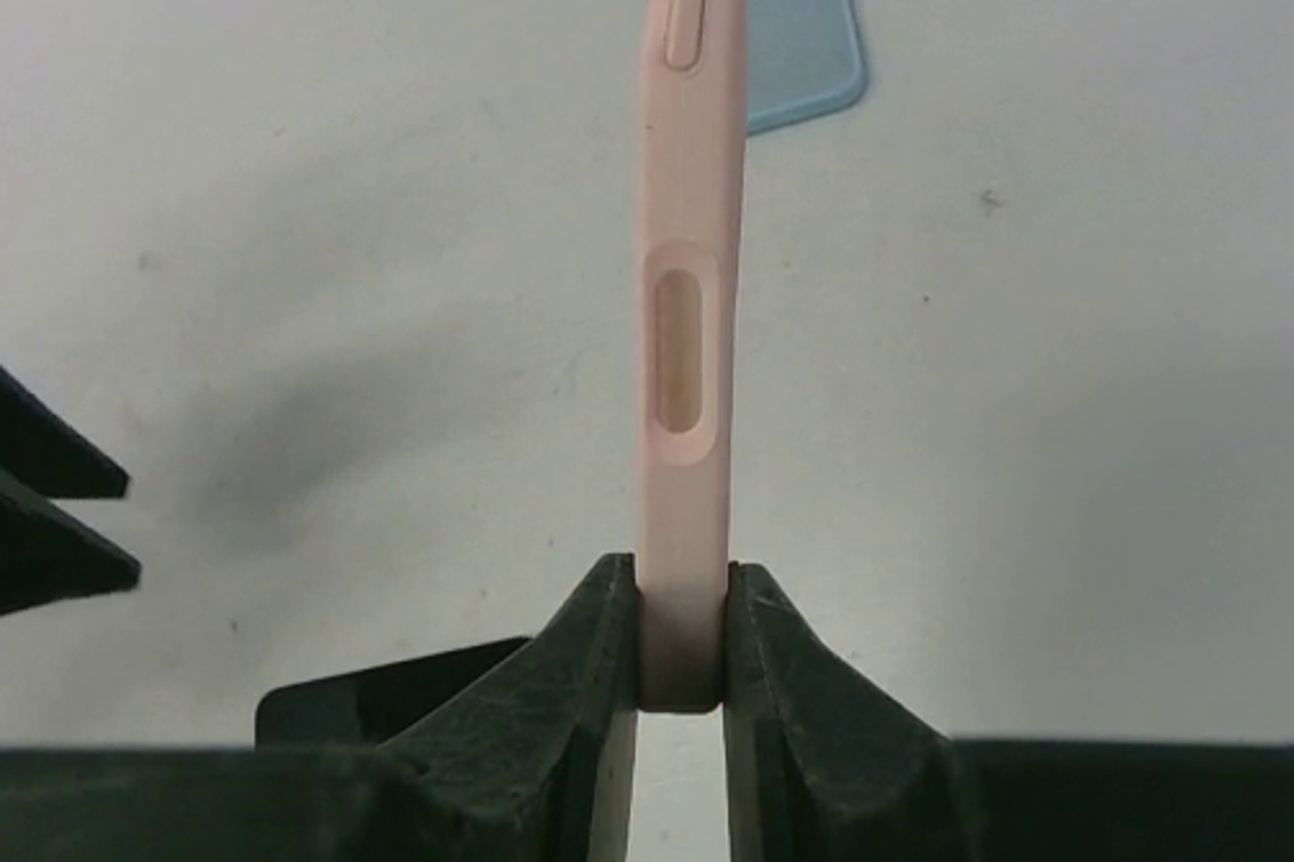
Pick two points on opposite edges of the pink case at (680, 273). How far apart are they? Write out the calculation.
Physical size ≈ 1.0 cm
Edges: (640, 271), (735, 276)
Size in pixels = sqrt((735 - 640)^2 + (276 - 271)^2) = 95 px
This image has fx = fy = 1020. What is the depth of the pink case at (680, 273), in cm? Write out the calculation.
Depth = focal length * physical size / size in pixels = 1020 * 1.0 / 95 = 10.7 cm
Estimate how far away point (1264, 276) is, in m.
0.386
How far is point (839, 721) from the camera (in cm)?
8.6
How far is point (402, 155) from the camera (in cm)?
52.5
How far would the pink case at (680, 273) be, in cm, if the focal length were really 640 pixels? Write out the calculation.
Depth = focal length * physical size / size in pixels = 640 * 1.0 / 95 = 6.7 cm
